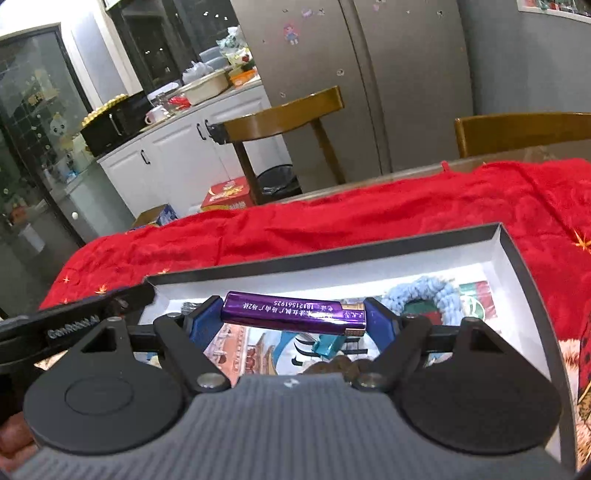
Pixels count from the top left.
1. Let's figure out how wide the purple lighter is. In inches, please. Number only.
0.6
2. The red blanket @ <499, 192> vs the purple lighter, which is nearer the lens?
purple lighter
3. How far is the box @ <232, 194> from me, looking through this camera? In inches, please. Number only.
61.5
